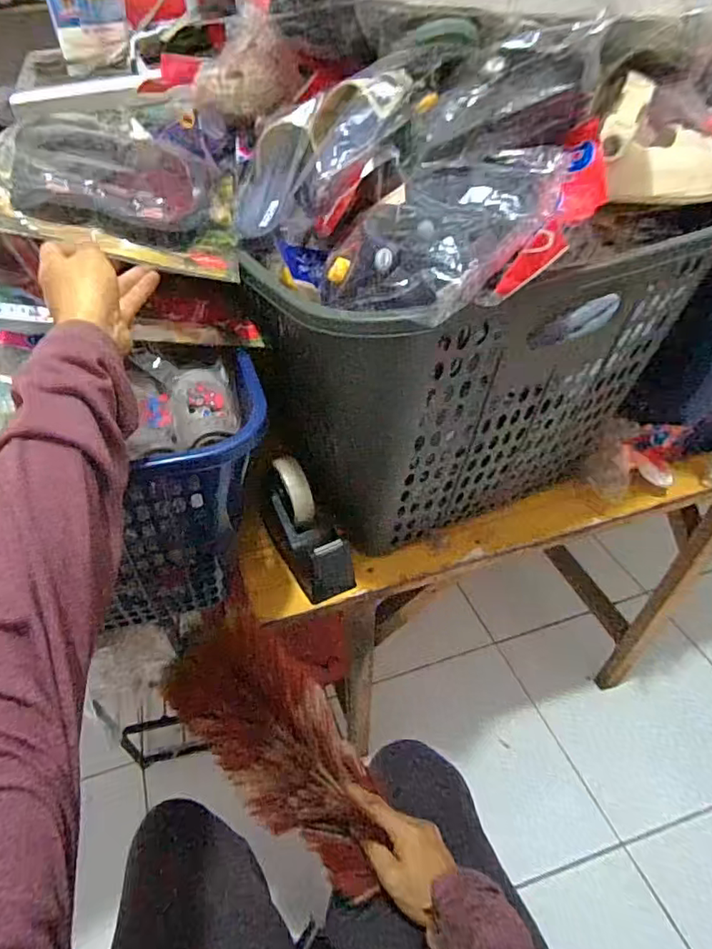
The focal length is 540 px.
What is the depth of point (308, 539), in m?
0.59
